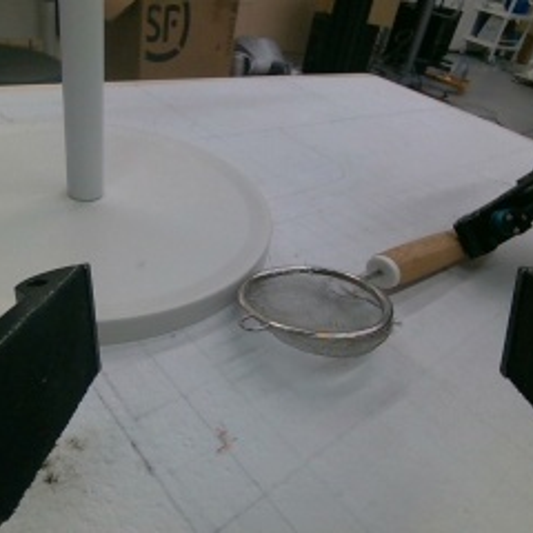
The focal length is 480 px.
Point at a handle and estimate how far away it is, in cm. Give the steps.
Location: (414, 260)
Edges: (408, 242), (420, 278)
Apparent size = sqrt((420 - 408)**2 + (278 - 242)**2) = 38 px
True size ~ 2.1 cm
Distance from the camera = focal length * true size / apparent size = 480 * 2.1 / 38 = 26.5 cm
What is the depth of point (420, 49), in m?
3.66
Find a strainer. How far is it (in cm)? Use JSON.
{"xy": [323, 307], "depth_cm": 24.2}
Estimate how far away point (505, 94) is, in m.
3.81
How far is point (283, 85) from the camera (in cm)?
57.2
